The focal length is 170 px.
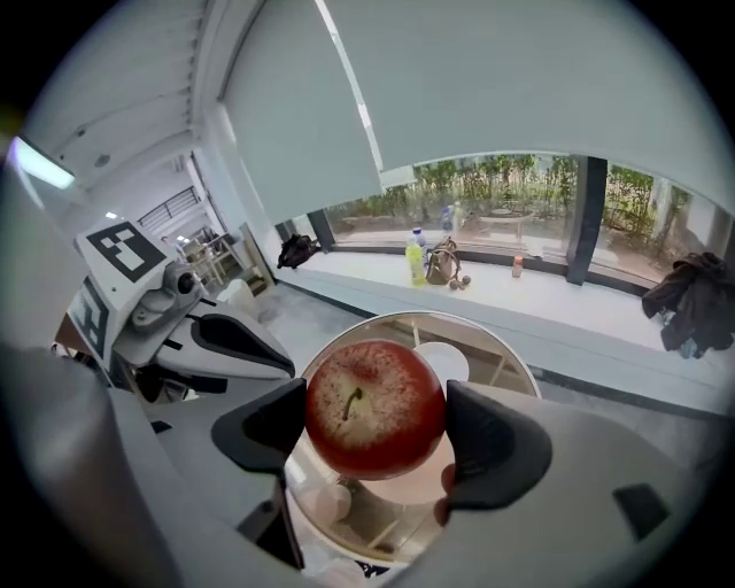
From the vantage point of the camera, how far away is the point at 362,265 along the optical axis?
121.8cm

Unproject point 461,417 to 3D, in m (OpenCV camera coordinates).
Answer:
(0.042, 0.056, 0.064)

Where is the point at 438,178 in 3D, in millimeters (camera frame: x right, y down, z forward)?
(391, -657, 829)

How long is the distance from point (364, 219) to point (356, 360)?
4.760ft

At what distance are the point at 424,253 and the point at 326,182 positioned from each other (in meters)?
0.830

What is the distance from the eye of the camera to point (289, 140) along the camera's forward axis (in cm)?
97.7

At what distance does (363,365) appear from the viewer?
81 millimetres

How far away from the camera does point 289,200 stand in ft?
4.766

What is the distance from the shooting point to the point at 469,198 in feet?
2.599

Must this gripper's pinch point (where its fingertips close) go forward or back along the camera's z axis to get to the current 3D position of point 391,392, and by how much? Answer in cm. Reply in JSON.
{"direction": "back", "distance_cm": 3.8}

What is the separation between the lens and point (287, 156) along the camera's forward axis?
109.8 centimetres

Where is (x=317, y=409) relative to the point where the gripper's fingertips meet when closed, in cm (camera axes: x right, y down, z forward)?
(-1.7, 0.1, -3.5)

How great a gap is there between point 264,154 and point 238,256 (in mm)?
2362

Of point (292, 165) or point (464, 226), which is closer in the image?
point (464, 226)

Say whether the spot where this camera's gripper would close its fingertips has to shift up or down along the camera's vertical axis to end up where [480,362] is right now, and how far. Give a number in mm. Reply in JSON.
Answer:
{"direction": "down", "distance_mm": 121}

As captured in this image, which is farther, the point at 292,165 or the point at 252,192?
the point at 252,192

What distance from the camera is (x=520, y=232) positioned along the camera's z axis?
70.4 centimetres

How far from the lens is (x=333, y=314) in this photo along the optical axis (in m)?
1.622

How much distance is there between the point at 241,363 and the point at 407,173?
1164 millimetres

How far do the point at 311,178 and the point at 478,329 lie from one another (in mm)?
1377

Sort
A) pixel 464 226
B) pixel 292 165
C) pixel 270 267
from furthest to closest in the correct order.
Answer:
pixel 270 267 > pixel 292 165 > pixel 464 226

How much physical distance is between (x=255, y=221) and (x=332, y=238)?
1259 millimetres

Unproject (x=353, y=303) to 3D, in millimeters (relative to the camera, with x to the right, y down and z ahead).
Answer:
(-125, 69, 1401)

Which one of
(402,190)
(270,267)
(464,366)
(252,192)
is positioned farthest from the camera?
(270,267)

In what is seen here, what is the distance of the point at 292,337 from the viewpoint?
152.5 centimetres

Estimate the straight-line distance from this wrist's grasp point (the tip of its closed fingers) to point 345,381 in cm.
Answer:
3.2

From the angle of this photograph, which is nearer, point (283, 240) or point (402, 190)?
point (402, 190)
